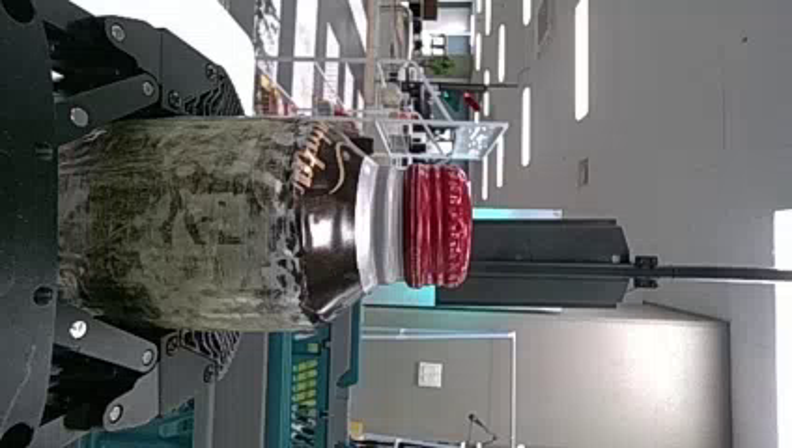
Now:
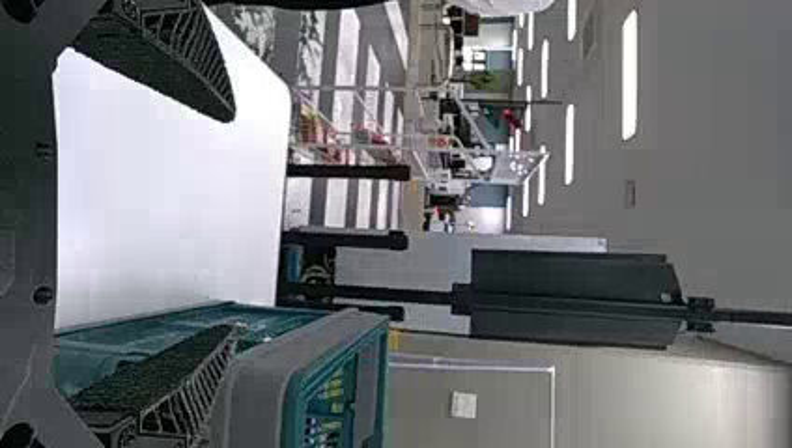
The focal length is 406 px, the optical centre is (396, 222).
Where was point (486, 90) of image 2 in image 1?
[445, 75]
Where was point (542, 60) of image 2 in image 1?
[499, 45]
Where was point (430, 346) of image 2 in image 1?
[396, 318]
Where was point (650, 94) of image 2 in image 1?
[601, 76]
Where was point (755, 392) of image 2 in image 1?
[693, 345]
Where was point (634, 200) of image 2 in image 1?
[586, 178]
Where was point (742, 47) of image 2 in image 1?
[681, 31]
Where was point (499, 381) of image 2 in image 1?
[463, 350]
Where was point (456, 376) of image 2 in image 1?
[422, 345]
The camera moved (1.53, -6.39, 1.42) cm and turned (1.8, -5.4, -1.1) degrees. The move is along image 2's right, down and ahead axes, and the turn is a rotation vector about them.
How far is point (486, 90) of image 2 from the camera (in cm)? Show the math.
Same point in image 1: (445, 75)
Lens distortion: small
Corrected for the turn = (445, 75) rotated by (-1.8, 5.4, 1.1) degrees = (486, 88)
Disparity in y = 88 - 90 = -2 px, too small to triangulate
Depth ≈ 795.1 cm
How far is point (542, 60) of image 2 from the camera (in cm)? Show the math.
Same point in image 1: (499, 45)
Lens distortion: small
Corrected for the turn = (499, 45) rotated by (-1.8, 5.4, 1.1) degrees = (543, 57)
Disparity in y = 57 - 60 = -3 px, too small to triangulate
Depth ≈ 761.7 cm
